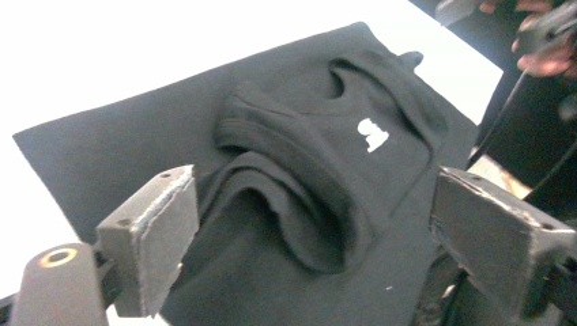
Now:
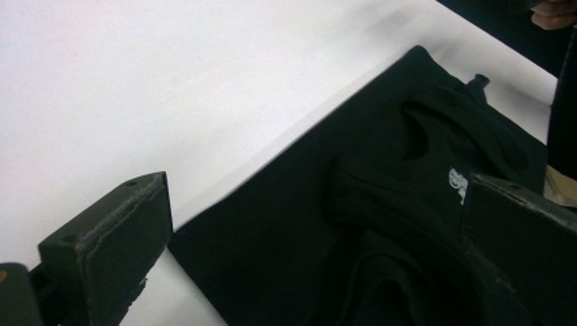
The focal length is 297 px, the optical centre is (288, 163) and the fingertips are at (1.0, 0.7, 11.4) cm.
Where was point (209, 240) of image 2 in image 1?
[68, 143]
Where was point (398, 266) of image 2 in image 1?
[271, 183]
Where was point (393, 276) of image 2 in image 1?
[260, 186]
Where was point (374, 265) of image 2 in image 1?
[242, 175]
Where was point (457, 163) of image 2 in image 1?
[373, 114]
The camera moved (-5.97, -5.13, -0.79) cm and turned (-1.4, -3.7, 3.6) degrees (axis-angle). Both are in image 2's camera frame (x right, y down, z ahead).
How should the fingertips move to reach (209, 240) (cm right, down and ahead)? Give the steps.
In image 1: (68, 143)
Lens distortion: small
Without the rotation = (68, 143) rotated by (1.4, 3.7, -3.6) degrees = (95, 149)
Disparity in x = 95 - 209 = -114 px
Pixels from centre = 95 - 288 = -193 px
Depth = (focal length * move right - pixels from centre * move ahead) / disparity = (297 * (-5.97) - (-193) * (-0.79)) / (-114) = (-1773.09 - 152.47) / (-114) = -1925.56 / (-114) = 16.9 cm
Right of the camera = (x - centre x) * depth / focal length = (209 - 288) * 16.9 / 297 = -4.5 cm
Down from the camera = (y - centre y) * depth / focal length = (240 - 163) * 16.9 / 297 = 4.4 cm
Offset = (right, down, depth) - fingertips = (-4.5, 4.4, 16.9) - (1.0, 0.7, 11.4) = (-5.5, 3.7, 5.5) cm
Is that point where the fingertips would close? no
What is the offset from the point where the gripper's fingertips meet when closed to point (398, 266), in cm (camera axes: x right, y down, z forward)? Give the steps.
In image 1: (271, 183)
Lens distortion: small
Without the rotation = (271, 183) rotated by (1.4, 3.7, -3.6) degrees = (291, 176)
Disparity in x = 291 - 398 = -107 px
Pixels from centre = 291 - 288 = 3 px
Depth = (focal length * move right - pixels from centre * move ahead) / disparity = (297 * (-5.97) - 3 * (-0.79)) / (-107) = (-1773.09 - (-2.37)) / (-107) = -1770.72 / (-107) = 16.5 cm
Right of the camera = (x - centre x) * depth / focal length = (398 - 288) * 16.5 / 297 = 6.1 cm
Down from the camera = (y - centre y) * depth / focal length = (266 - 163) * 16.5 / 297 = 5.7 cm
Offset = (right, down, depth) - fingertips = (6.1, 5.7, 16.5) - (1.0, 0.7, 11.4) = (5.1, 5.0, 5.1) cm
Is that point where the fingertips would close? no
